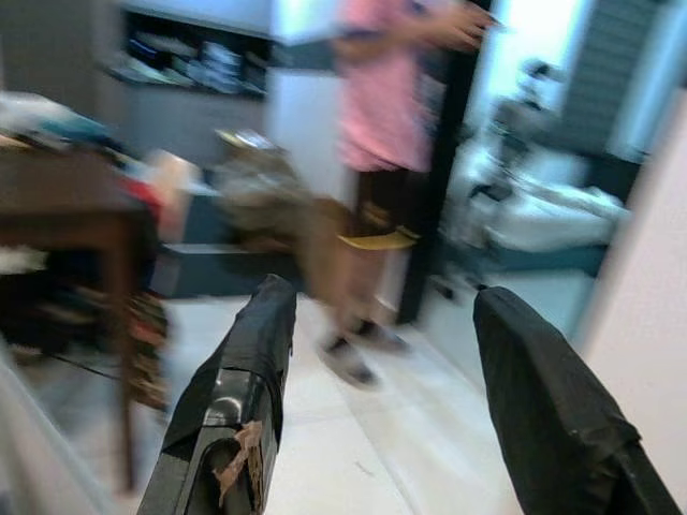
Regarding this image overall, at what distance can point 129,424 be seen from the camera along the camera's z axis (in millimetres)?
989

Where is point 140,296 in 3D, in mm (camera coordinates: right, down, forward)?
(-449, 94, 942)

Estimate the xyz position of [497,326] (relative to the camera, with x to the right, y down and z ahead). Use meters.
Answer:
(0.030, 0.015, 0.088)

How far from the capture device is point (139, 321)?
36.98 inches

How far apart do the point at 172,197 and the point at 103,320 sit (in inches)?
12.09

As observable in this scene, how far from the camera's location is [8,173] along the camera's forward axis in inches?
35.57

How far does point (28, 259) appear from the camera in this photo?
3.167 ft

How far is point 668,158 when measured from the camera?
0.842 m

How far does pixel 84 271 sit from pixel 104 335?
144 mm

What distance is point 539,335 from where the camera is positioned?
0.252 ft

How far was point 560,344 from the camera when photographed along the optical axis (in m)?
0.077

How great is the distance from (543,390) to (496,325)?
2.0cm

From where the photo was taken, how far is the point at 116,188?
0.923m

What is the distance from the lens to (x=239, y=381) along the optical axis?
0.068 meters

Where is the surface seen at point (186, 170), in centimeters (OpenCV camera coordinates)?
(-38.5, -20.0, 104.0)

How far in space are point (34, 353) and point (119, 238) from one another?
1.048ft
